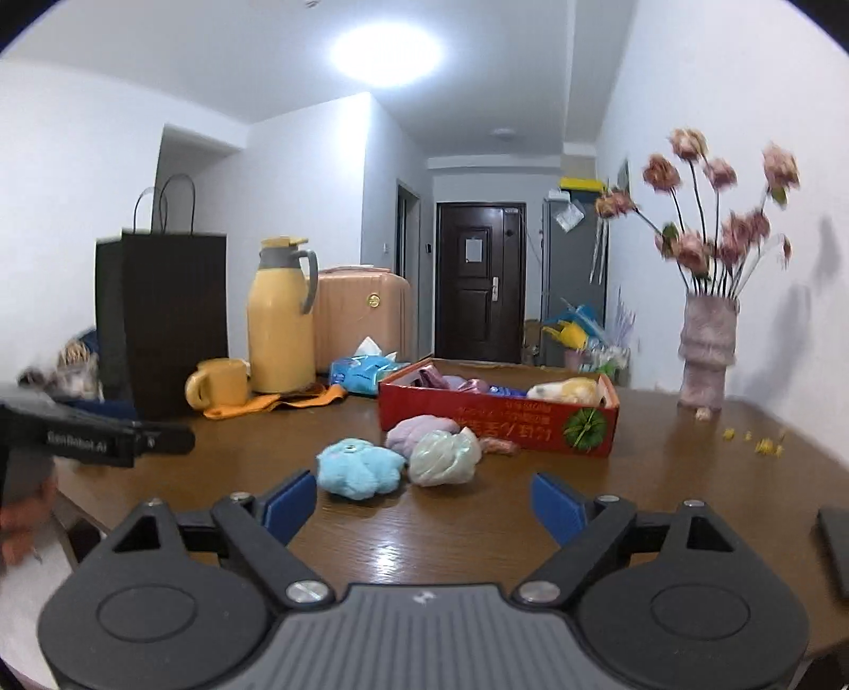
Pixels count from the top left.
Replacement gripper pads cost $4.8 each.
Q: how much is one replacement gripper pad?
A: One replacement gripper pad costs $4.8.
Q: Compare the depth of the red cardboard box at <499, 422> and the light blue plush toy at <361, 470>. Which is farther?
A: the red cardboard box
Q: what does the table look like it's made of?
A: Brown wood, glossy finish
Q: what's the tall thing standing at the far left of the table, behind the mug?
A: A black shopping bag
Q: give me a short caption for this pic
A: Gripper facing a cluttered dining table
Q: How far should the jaws open to grab the light blue plush toy at <361, 470>?
A: 9 cm
Q: I'd like to know the distance between the light blue plush toy at <361, 470> and the red cardboard box at <499, 422>.
A: 21 cm
